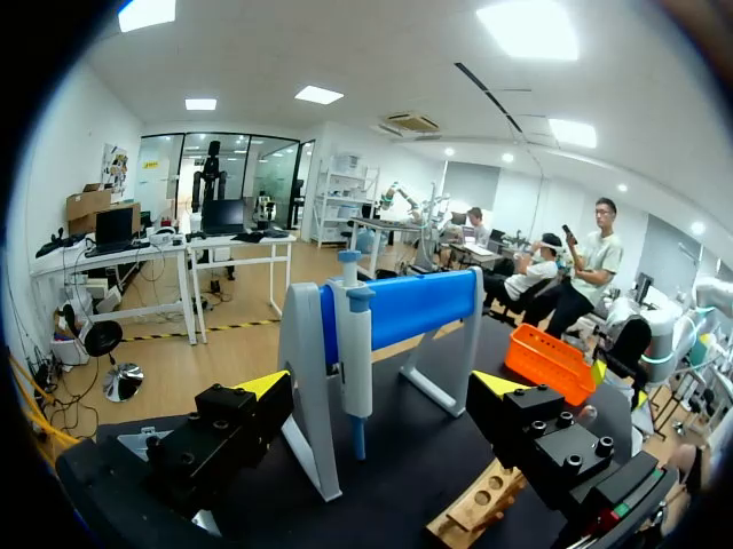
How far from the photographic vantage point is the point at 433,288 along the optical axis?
289mm

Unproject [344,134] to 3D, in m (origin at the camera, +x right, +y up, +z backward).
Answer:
(-0.690, 3.063, -4.170)

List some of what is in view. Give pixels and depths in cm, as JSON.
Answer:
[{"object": "pipette", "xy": [356, 342], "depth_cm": 18.5}]

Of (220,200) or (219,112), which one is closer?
(220,200)

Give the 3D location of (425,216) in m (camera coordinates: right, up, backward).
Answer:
(0.577, 0.860, -2.874)

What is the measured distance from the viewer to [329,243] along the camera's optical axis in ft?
15.49

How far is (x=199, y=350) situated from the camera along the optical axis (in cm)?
135.6

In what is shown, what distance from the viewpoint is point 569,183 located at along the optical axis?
11.637 feet

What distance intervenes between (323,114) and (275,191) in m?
2.21

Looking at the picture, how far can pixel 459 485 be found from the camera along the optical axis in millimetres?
261

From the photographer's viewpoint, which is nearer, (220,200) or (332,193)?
(220,200)

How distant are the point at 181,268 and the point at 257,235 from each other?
23.42 inches

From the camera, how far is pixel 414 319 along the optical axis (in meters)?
0.27

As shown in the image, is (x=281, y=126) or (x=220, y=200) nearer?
(x=220, y=200)

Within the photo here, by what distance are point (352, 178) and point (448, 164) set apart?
2963mm

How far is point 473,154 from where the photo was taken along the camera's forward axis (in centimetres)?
446.3

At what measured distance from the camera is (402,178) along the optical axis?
17.621 ft

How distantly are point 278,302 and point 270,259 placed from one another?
778 millimetres
